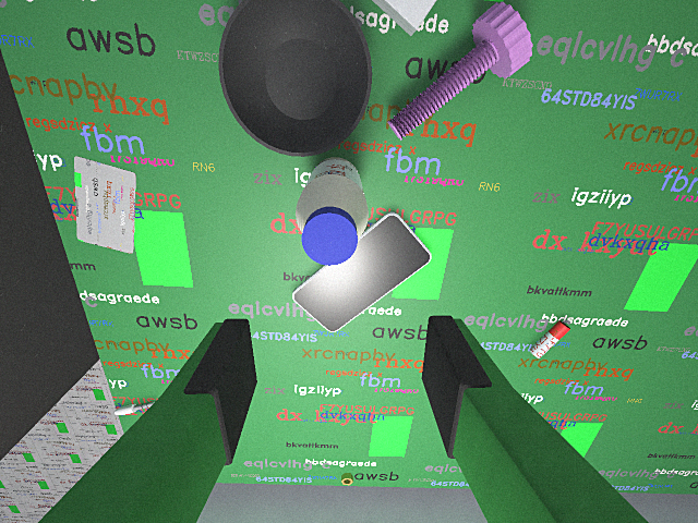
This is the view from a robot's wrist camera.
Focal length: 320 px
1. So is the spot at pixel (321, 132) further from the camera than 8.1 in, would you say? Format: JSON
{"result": true}
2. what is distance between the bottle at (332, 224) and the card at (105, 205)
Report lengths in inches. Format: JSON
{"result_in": 10.7}
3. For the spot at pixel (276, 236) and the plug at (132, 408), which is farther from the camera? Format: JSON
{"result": "plug at (132, 408)"}
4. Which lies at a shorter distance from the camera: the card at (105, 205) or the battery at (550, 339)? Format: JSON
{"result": "card"}
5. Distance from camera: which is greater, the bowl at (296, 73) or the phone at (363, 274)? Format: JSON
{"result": "phone"}
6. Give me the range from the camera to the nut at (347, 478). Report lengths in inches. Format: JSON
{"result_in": 19.2}
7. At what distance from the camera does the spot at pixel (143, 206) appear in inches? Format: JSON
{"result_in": 12.4}
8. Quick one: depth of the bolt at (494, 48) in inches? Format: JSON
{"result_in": 9.4}
